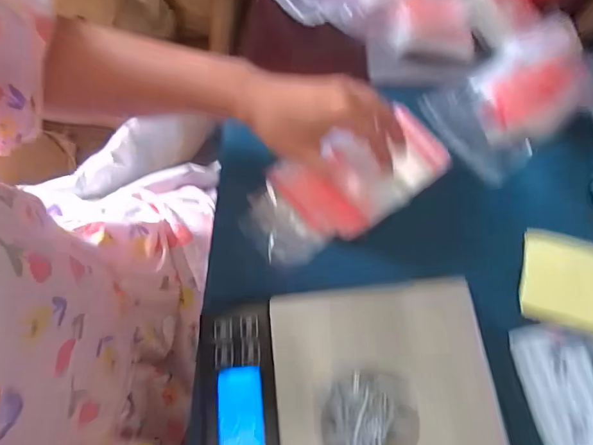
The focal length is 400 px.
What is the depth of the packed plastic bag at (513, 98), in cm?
39.4
